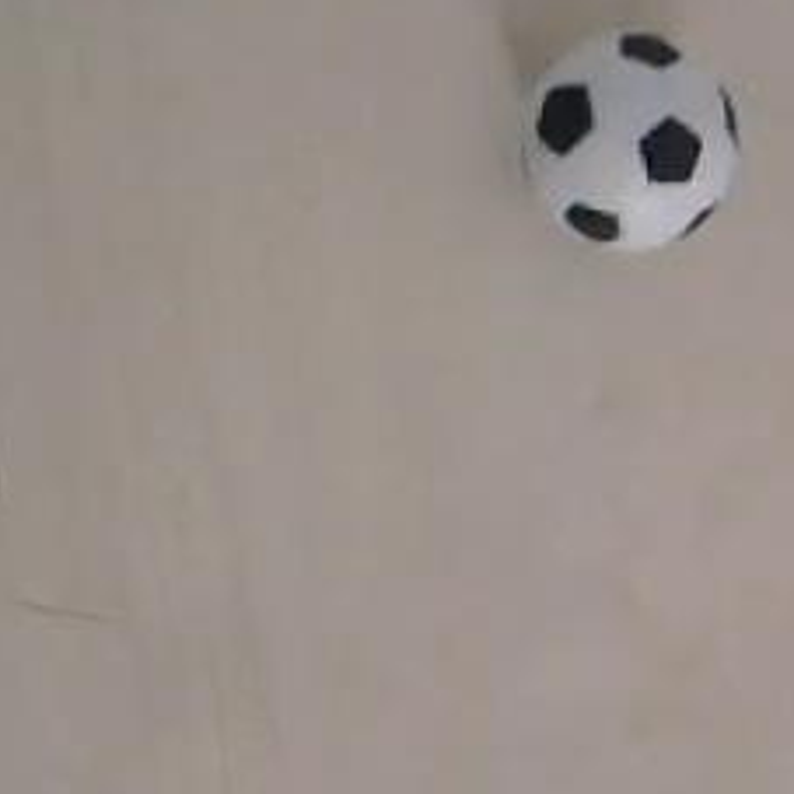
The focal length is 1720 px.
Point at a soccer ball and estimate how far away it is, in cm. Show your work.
Location: (631, 127)
Edge pixels: (542, 78), (715, 208)
Size in pixels = √((715 − 542)² + (208 − 78)²) = 216 px
Actual size ≈ 3.4 cm
Distance from the camera = focal length × actual size / size in pixels = 1720 × 3.4 / 216 = 27.1 cm
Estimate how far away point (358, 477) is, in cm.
29.2
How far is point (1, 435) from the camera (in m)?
0.275
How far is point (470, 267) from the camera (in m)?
0.293
